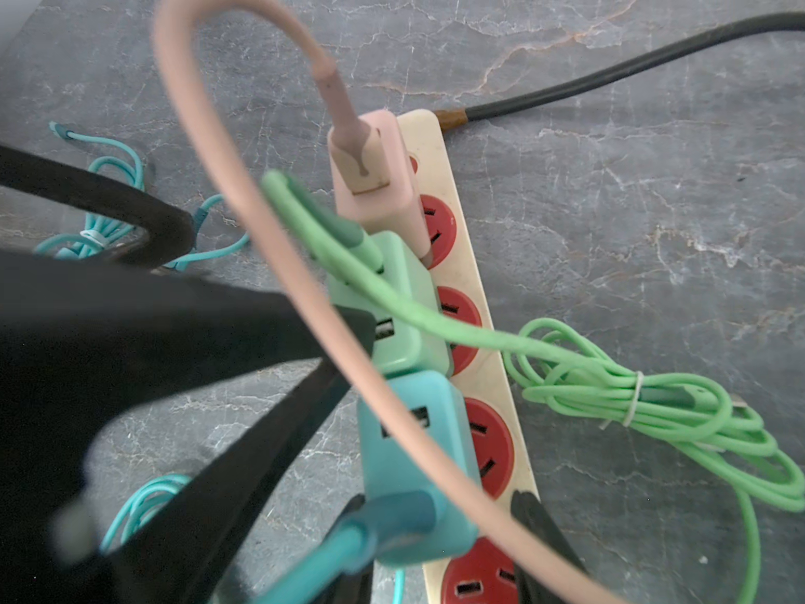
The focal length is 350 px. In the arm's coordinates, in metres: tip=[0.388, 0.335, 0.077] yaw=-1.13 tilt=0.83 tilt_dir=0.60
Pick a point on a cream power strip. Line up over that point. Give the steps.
Cream power strip: at (481, 378)
Going straight down, the gripper lands at: (443, 509)
Offset right in the image ≈ 0.010 m
Offset up in the image ≈ 0.040 m
Image right, in the arm's axes = (cos(yaw), sin(yaw)) = (cos(-1.13), sin(-1.13)) = (0.427, -0.904)
Image up, in the arm's axes = (-sin(yaw), cos(yaw)) = (0.904, 0.427)
Move = offset right × image right + offset up × image up = 0.010 × (0.427, -0.904) + 0.040 × (0.904, 0.427) = (0.040, 0.008) m
New position = tip + move = (0.388, 0.335) + (0.040, 0.008) = (0.428, 0.343) m
Distance to move = √(0.040² + 0.008²) = 0.041 m
Lined up to begin with (within 0.02 m)? 0.041 ≥ 0.02, so no
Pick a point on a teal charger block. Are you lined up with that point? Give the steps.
Teal charger block: at (391, 475)
Going straight down, the gripper lands at: (443, 509)
Offset right in the image ≈ -0.009 m
Offset up in the image ≈ 0.009 m
Image right, in the arm's axes = (cos(yaw), sin(yaw)) = (cos(-1.13), sin(-1.13)) = (0.427, -0.904)
Image up, in the arm's axes = (-sin(yaw), cos(yaw)) = (0.904, 0.427)
Move = offset right × image right + offset up × image up = -0.009 × (0.427, -0.904) + 0.009 × (0.904, 0.427) = (0.004, 0.012) m
New position = tip + move = (0.388, 0.335) + (0.004, 0.012) = (0.392, 0.347) m
Distance to move = √(0.004² + 0.012²) = 0.013 m
Lined up (within 0.02 m)? 0.013 < 0.02, so yes
